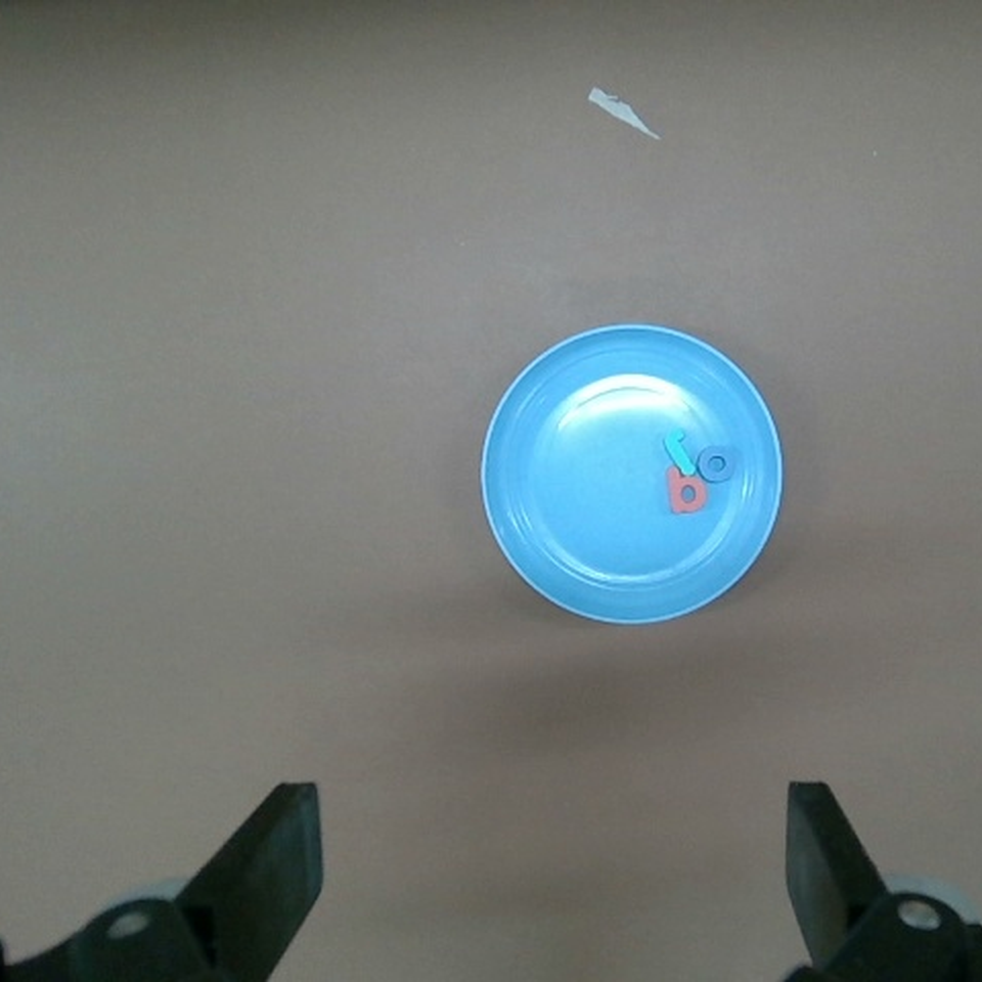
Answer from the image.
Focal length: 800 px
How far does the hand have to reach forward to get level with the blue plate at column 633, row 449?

~15.0 inches

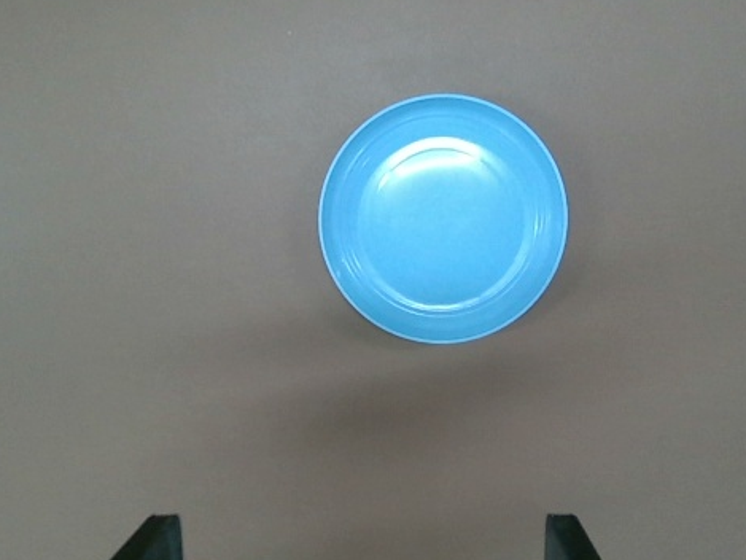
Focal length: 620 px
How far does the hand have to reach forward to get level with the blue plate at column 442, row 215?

~13.8 inches

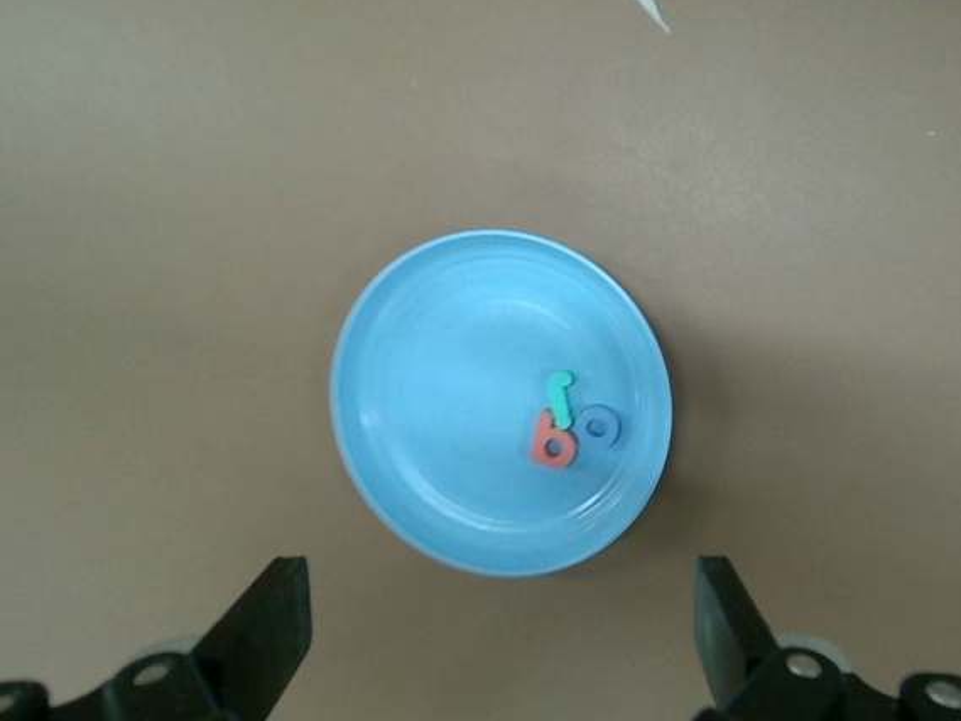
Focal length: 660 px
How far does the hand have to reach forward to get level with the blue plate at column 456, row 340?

~8.9 inches

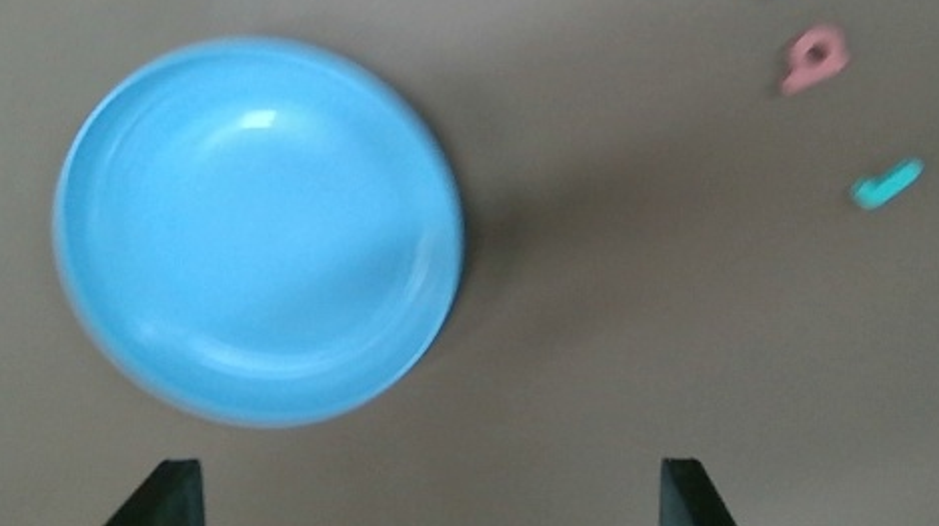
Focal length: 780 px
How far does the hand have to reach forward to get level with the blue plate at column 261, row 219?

~9.2 inches

